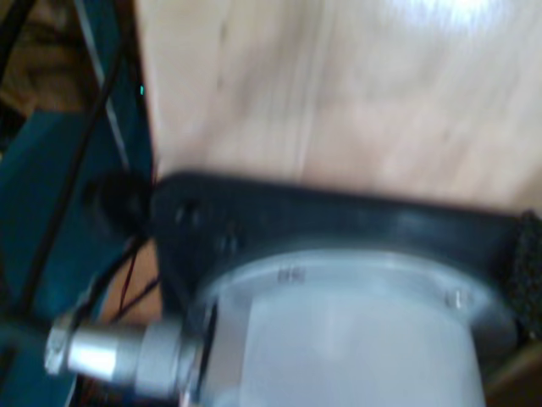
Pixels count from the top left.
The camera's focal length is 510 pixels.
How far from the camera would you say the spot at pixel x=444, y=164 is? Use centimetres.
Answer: 14 cm
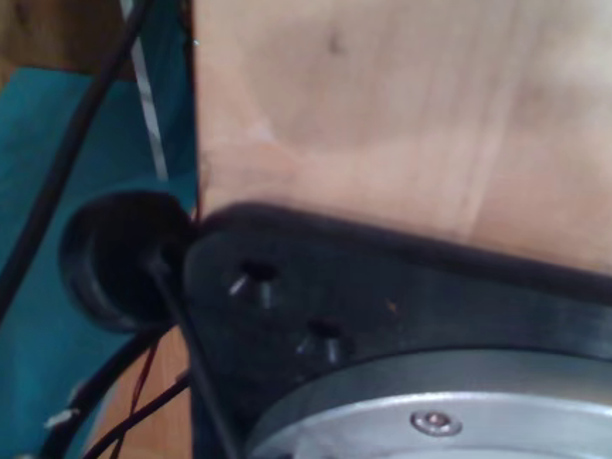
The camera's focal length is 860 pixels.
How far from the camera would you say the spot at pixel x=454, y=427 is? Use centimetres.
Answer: 15 cm
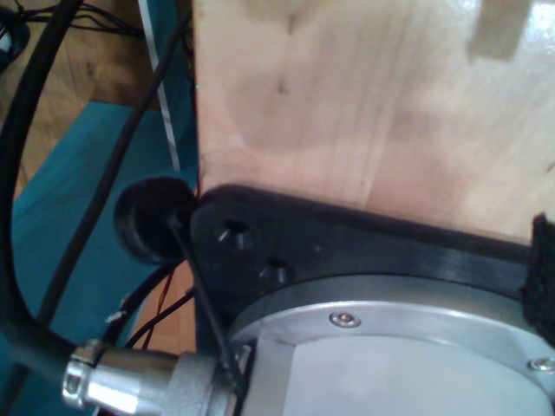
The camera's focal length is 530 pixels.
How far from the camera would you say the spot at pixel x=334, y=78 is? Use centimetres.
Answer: 11 cm
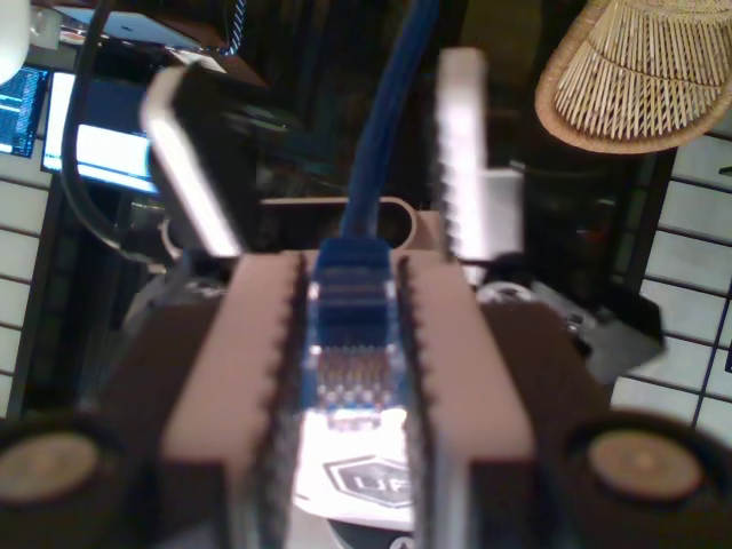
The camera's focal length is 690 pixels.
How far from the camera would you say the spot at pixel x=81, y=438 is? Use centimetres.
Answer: 8 cm
